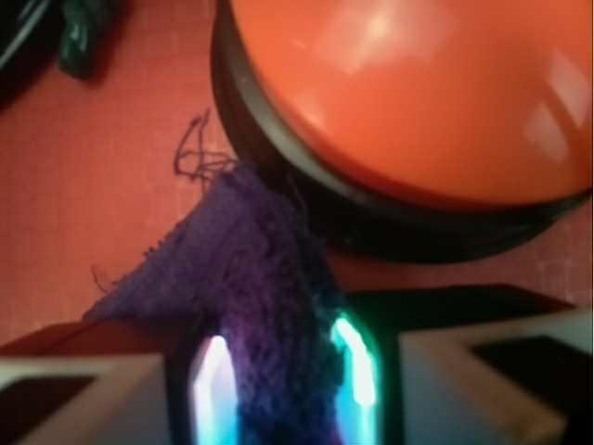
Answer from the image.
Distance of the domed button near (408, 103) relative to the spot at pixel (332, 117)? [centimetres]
1.0cm
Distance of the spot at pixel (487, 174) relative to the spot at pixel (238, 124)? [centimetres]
4.4cm
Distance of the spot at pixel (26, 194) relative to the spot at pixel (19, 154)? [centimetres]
1.2cm
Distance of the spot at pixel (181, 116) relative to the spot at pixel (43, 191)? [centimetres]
4.2cm
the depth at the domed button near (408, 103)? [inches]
1.6in
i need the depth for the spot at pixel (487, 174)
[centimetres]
4.0cm
